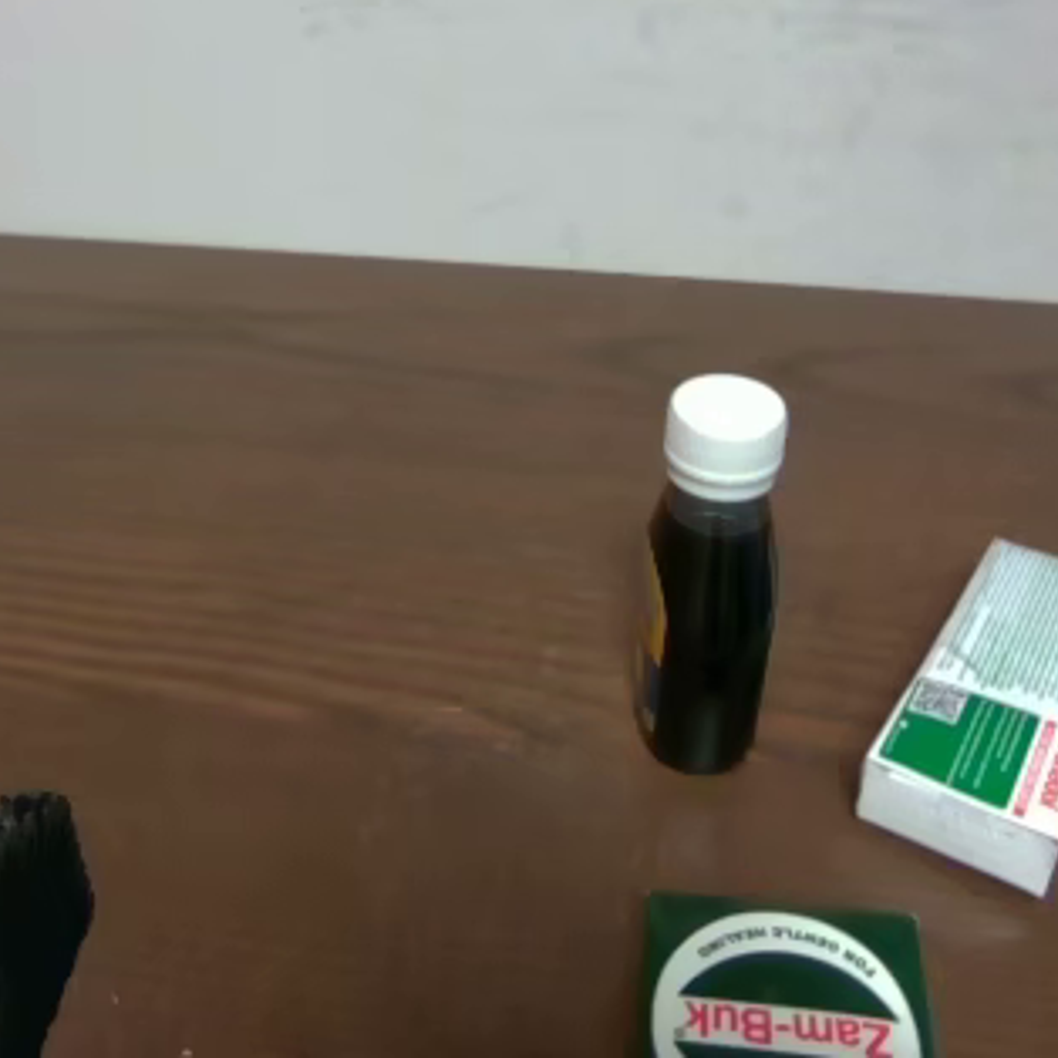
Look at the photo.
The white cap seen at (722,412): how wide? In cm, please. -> About 2.8cm
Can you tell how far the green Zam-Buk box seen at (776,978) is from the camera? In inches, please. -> About 9.3in
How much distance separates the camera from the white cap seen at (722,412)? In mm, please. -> About 266mm
